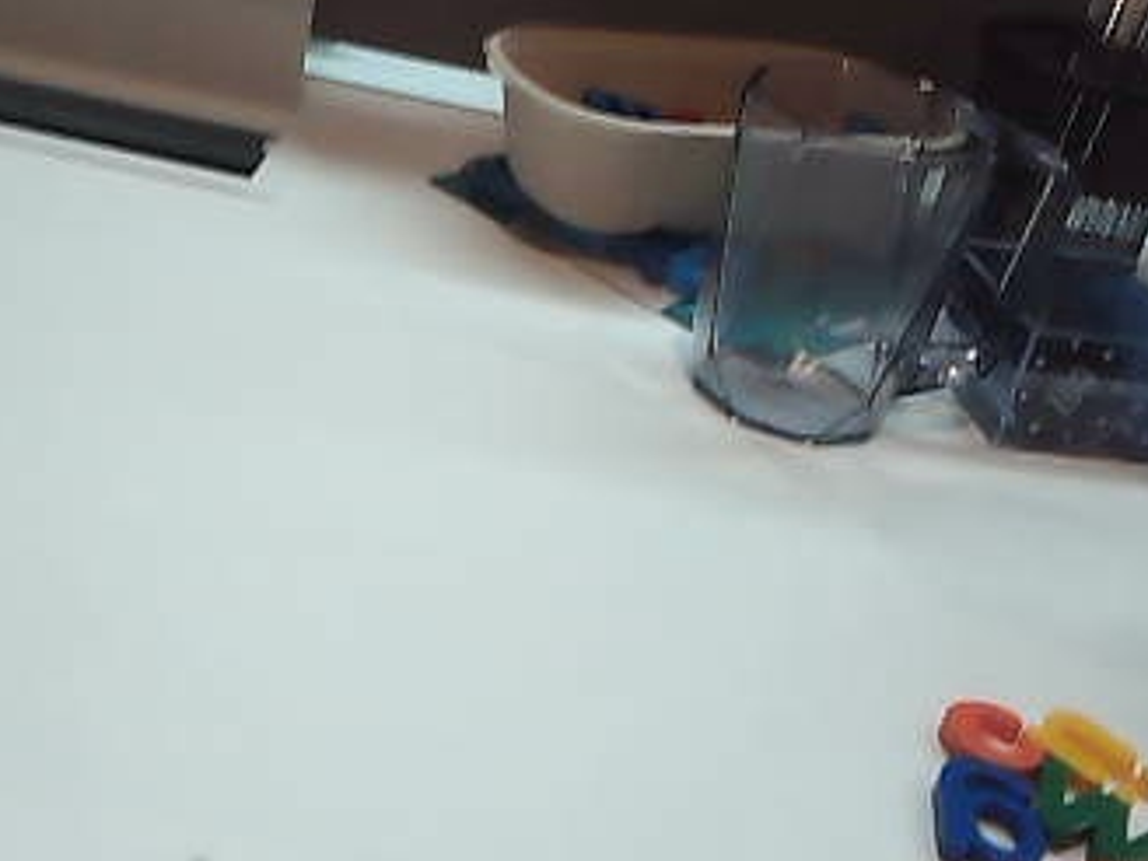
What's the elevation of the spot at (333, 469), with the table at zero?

0.0 cm

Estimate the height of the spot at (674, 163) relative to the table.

4.9 cm

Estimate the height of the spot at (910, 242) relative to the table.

7.3 cm

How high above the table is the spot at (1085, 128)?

7.7 cm

